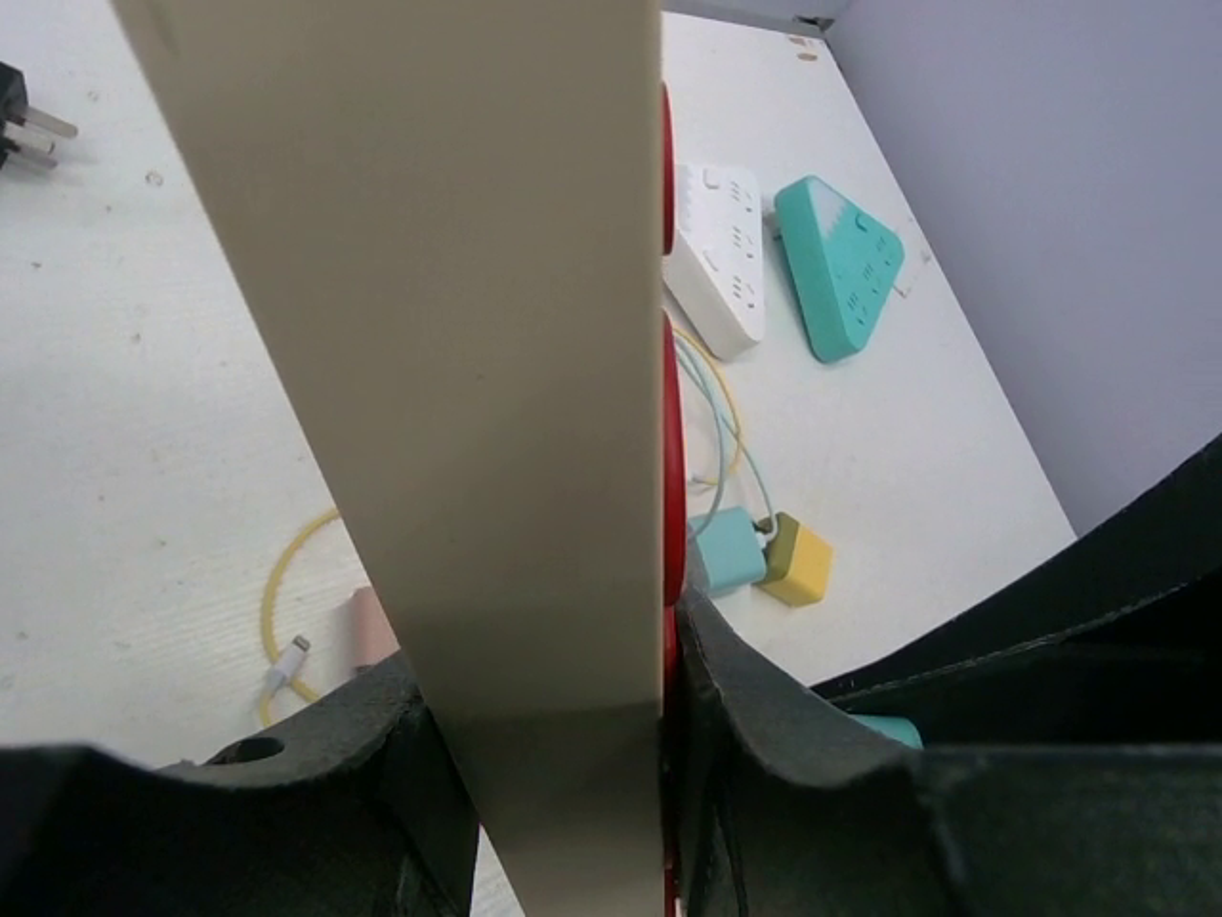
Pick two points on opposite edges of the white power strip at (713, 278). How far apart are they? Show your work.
Physical size ~ 12.8 cm
Edge pixels: (711, 166), (715, 353)
Size in pixels = sqrt((715 - 711)**2 + (353 - 166)**2) = 187 px
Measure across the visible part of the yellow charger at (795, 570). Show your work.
Physical size ~ 4.6 cm
Edge pixels: (785, 602), (809, 530)
Size in pixels = sqrt((809 - 785)**2 + (602 - 530)**2) = 76 px
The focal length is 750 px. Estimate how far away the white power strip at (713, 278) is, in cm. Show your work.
Depth = focal length * physical size / size in pixels = 750 * 12.8 / 187 = 51.3 cm
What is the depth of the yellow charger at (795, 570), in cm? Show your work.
Depth = focal length * physical size / size in pixels = 750 * 4.6 / 76 = 45.4 cm
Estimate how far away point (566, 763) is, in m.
0.101
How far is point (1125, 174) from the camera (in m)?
0.625
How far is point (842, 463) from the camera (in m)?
0.529
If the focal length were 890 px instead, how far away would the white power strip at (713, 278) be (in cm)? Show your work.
Depth = focal length * physical size / size in pixels = 890 * 12.8 / 187 = 60.9 cm
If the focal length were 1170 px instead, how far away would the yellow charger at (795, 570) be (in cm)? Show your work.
Depth = focal length * physical size / size in pixels = 1170 * 4.6 / 76 = 70.8 cm
